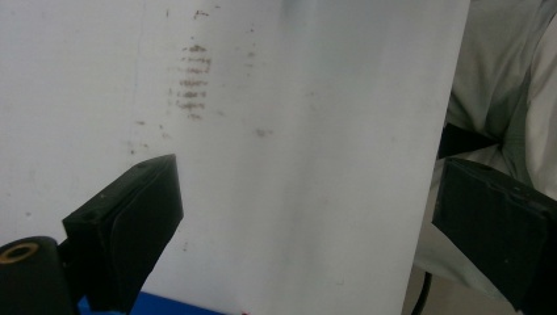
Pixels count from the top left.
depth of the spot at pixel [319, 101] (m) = 0.266
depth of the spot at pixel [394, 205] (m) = 0.263
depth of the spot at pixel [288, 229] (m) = 0.278
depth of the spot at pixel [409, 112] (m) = 0.257
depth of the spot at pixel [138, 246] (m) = 0.072
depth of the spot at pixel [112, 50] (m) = 0.291
